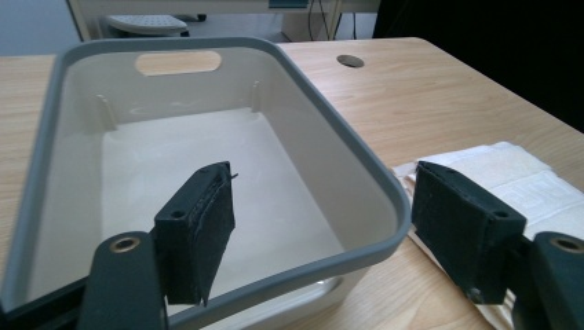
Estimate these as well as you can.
From the lens, point [117, 158] is about 11.1in away.
Point [222, 24] and point [261, 18] sit about 12.7in from each other.
Relative to the camera, the towel seen at [530, 180] sits at a depth of 11.4in.
Point [378, 239] and the towel seen at [530, 180] are 8.0in apart.
The additional distance from the camera to point [145, 150], beyond point [354, 169], is 3.1in.
The photo places point [378, 239] at a depth of 7.8in.
